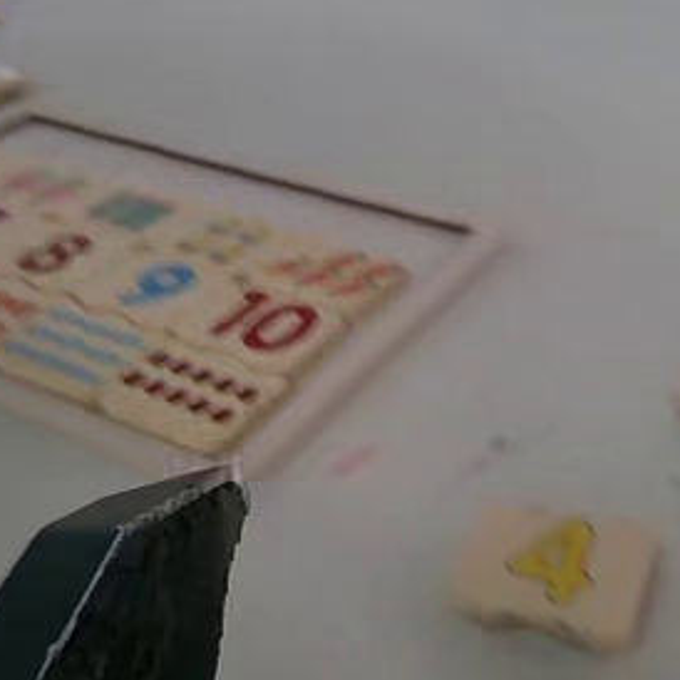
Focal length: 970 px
Which direction, right or left, would a robot push the rectangular light-wood puzzle board seen at x=174, y=306 to get it to the wooden tile?

right

Looking from the wooden tile in the image, is the rectangular light-wood puzzle board seen at x=174, y=306 up or down?

up

Is the wooden tile over 3 inches wide?

no

